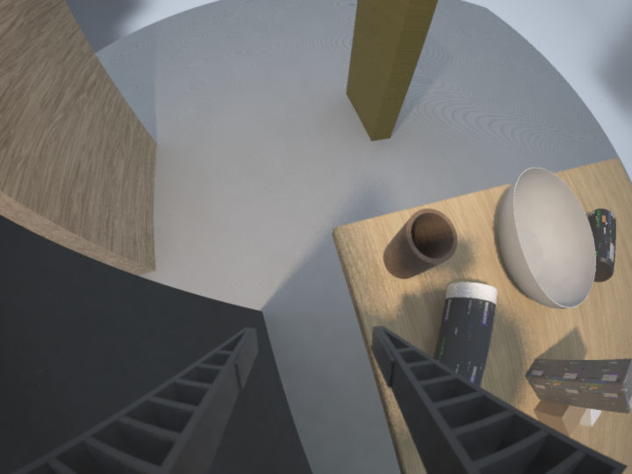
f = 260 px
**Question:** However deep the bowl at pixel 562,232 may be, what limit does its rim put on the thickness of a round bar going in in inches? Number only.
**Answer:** 6.9

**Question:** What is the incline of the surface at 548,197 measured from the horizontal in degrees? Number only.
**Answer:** 63

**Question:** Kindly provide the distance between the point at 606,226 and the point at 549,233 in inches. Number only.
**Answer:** 5.9

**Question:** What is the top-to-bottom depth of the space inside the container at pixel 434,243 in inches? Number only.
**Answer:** 2.9

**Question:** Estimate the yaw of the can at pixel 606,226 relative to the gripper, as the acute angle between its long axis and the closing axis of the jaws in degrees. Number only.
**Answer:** 49

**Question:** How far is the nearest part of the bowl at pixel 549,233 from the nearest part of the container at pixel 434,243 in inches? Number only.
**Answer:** 3.1

